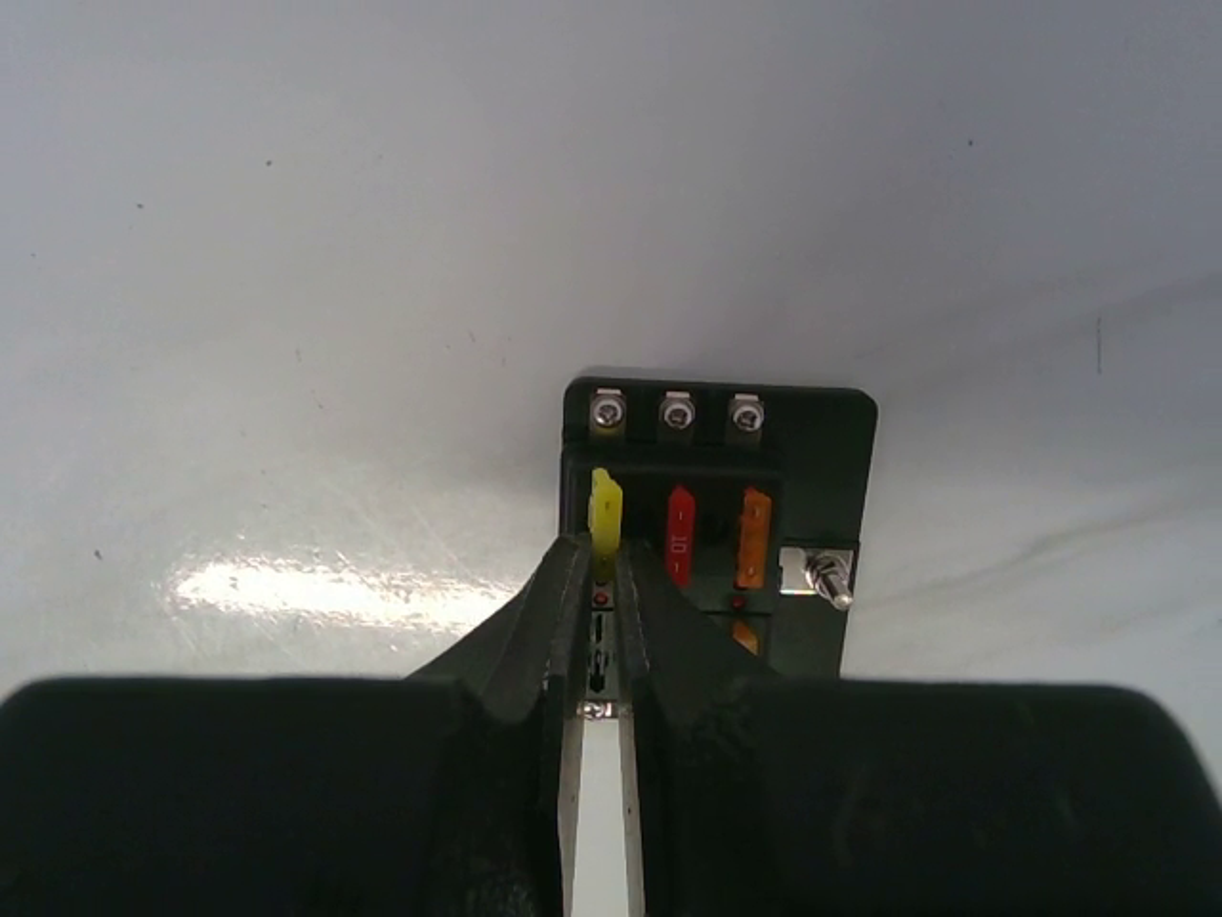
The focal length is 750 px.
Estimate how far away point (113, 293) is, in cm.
16.3
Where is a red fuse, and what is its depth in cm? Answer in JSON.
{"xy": [680, 511], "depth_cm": 15.6}
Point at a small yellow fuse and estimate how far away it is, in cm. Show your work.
Location: (604, 491)
Opposite edges: (605, 470), (605, 581)
Size in pixels = 581 - 470 = 111 px
Physical size ≈ 2.1 cm
Depth = focal length · physical size / size in pixels = 750 · 2.1 / 111 = 14.2 cm
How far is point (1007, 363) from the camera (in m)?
0.169
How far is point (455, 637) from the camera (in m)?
0.187
